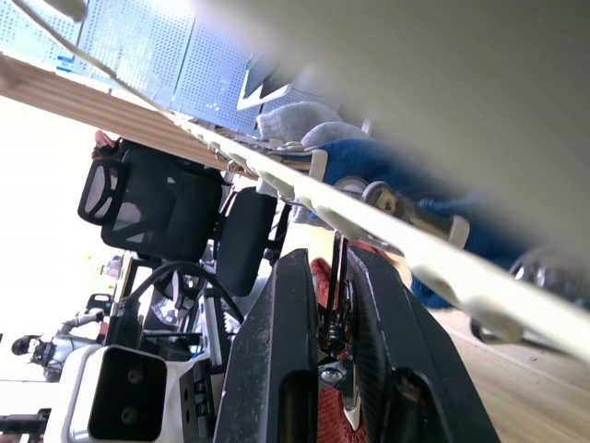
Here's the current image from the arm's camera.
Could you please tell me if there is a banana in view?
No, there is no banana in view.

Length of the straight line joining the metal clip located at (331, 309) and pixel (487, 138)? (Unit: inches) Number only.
2.4

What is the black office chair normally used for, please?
It is normally used for sitting on, such as when working at a desk.

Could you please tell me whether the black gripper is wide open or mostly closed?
The gripper is mostly closed, with its two fingers near each other.

